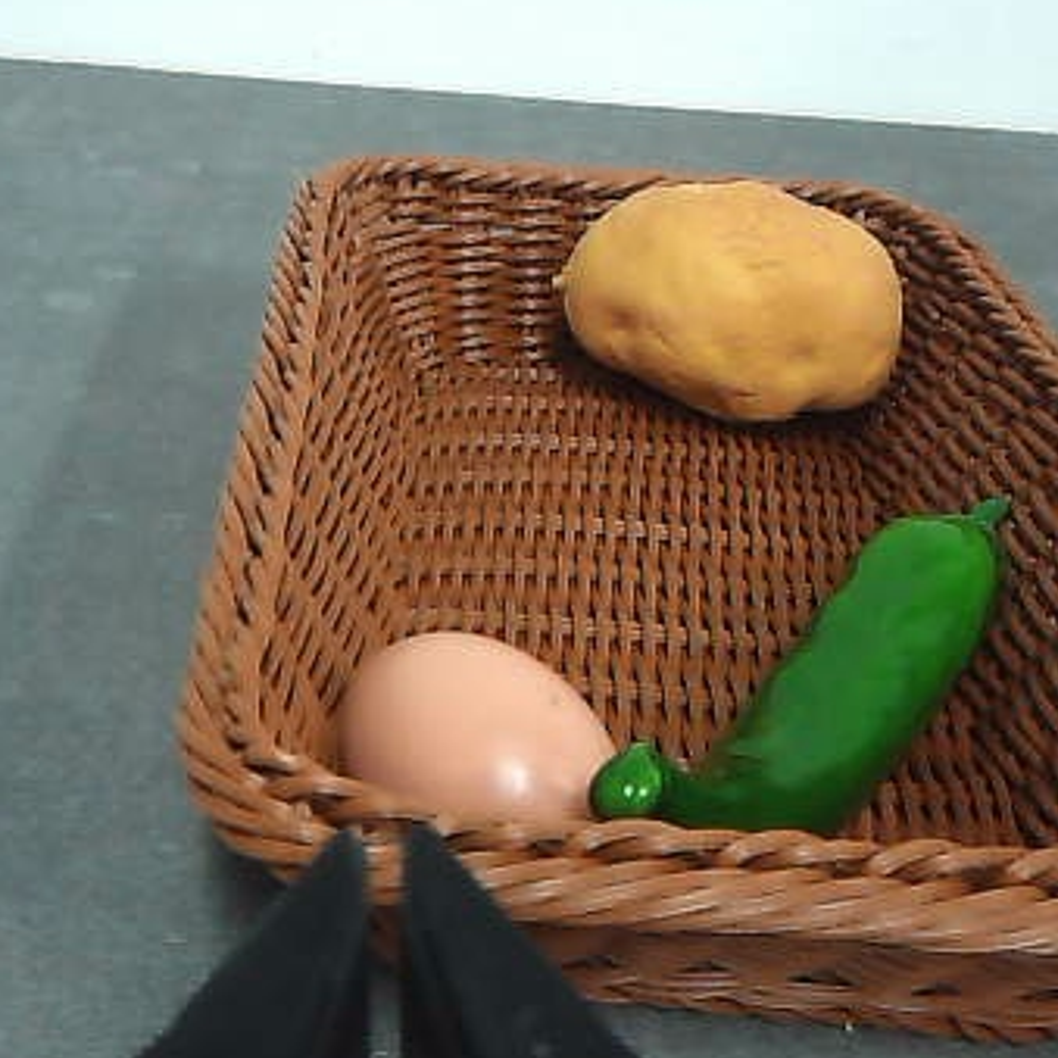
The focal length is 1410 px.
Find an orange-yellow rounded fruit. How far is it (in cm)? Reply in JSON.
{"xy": [728, 294], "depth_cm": 37.5}
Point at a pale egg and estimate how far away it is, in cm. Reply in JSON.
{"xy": [472, 728], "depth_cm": 24.4}
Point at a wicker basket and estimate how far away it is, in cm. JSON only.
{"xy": [304, 404], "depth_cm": 30.7}
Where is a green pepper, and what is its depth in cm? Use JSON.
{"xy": [834, 688], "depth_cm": 27.2}
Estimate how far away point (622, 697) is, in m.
0.314
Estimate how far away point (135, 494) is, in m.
0.382
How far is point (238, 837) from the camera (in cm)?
20.7
